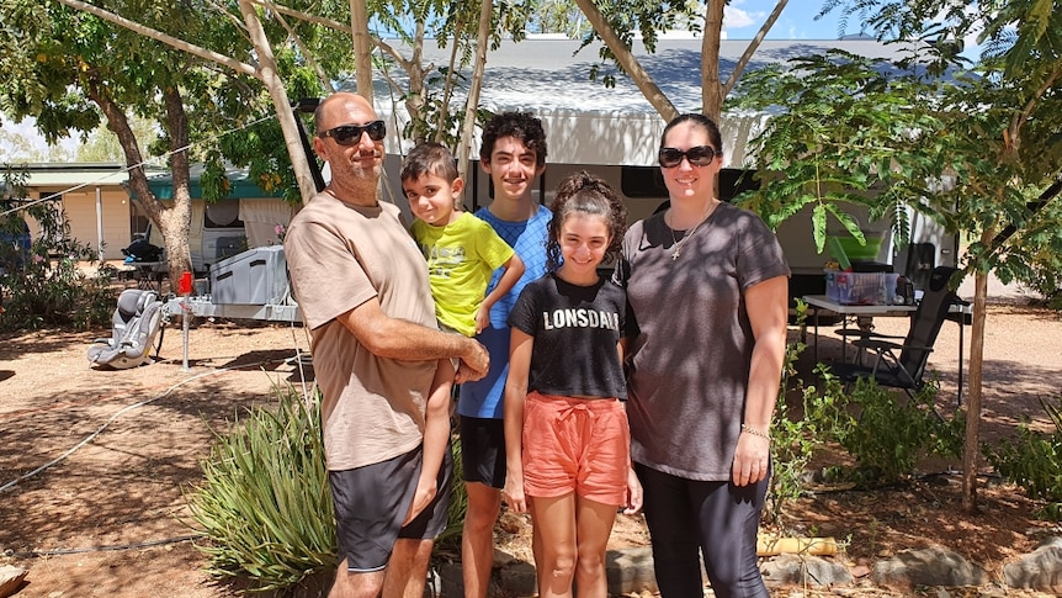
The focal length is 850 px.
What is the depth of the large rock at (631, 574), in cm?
341.8
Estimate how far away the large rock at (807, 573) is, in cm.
344.3
